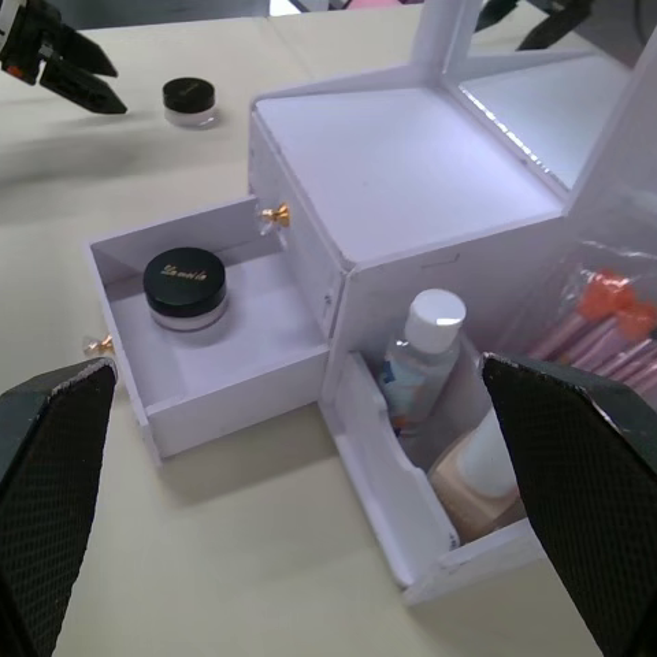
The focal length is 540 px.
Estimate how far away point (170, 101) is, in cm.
52.4
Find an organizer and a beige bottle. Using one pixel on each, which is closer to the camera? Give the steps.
Organizer: at (411, 195), depth ≈ 27.4 cm
Beige bottle: at (472, 478), depth ≈ 21.7 cm
Compare the depths: 21.7 < 27.4
Answer: beige bottle
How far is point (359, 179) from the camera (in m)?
0.282
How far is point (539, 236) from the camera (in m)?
0.256
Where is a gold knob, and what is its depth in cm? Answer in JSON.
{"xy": [281, 215], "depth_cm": 30.5}
